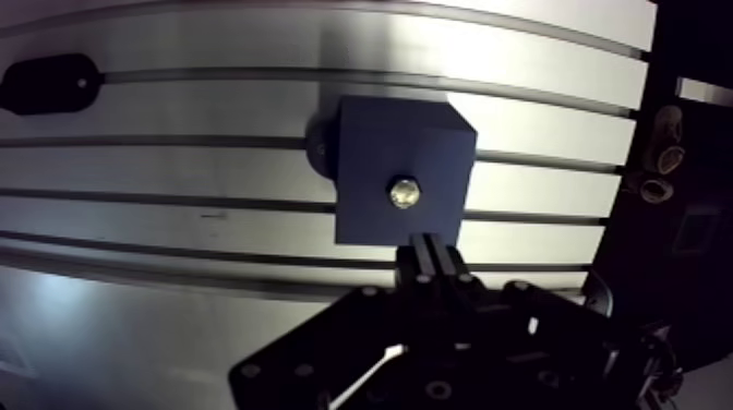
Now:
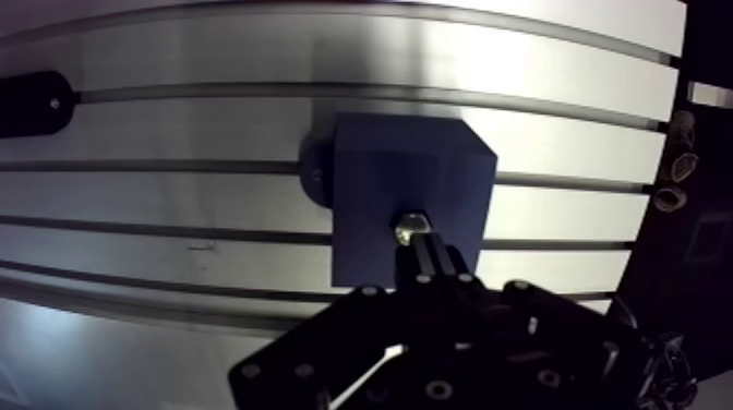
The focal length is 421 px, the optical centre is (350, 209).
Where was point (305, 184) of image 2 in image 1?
[311, 158]
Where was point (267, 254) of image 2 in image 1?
[274, 221]
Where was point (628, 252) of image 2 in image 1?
[603, 228]
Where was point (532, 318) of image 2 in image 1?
on the gripper
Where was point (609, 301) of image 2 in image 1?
[585, 274]
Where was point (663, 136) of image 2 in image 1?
[634, 123]
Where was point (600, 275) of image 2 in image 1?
[575, 247]
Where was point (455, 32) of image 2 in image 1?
[444, 27]
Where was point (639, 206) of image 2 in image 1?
[612, 186]
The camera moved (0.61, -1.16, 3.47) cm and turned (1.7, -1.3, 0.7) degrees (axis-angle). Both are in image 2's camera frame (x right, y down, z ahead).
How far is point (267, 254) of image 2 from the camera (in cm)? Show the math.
Same point in image 1: (274, 221)
Lens distortion: small
Without the rotation = (274, 221) rotated by (-1.7, 1.3, -0.7) degrees = (284, 234)
Parallax in y = 234 - 254 = -20 px
Pixels from centre = 234 - 209 = 25 px
Depth = (focal length * move down - pixels from centre * move ahead) / parallax = (421 * (-1.16) - 25 * 3.47) / (-20) = (-488.36 - 86.75) / (-20) = -575.11 / (-20) = 28.8 cm
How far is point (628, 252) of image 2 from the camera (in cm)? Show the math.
Same point in image 1: (603, 228)
Lens distortion: too large to triangulate
Estimated depth ~ 28.6 cm
